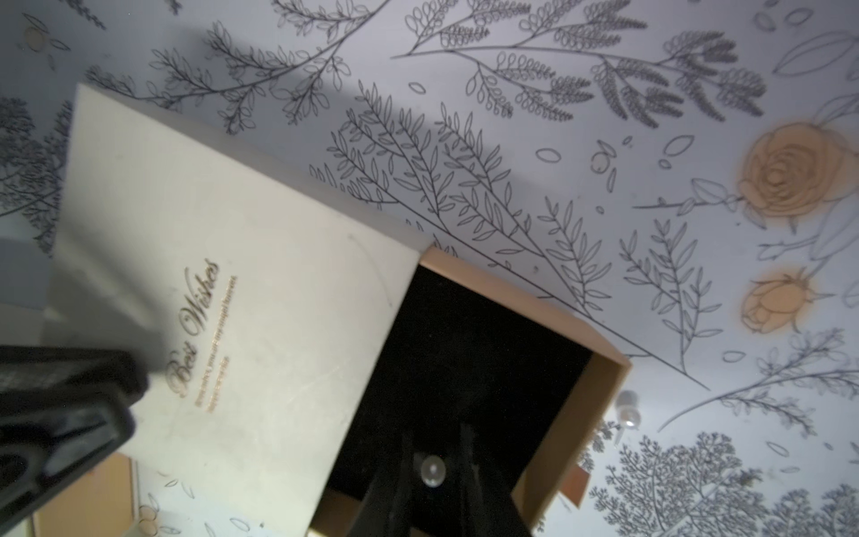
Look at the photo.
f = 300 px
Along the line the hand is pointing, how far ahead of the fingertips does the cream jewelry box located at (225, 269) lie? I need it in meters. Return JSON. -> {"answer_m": 0.009}
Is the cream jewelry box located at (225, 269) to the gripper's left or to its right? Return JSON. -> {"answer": "left"}
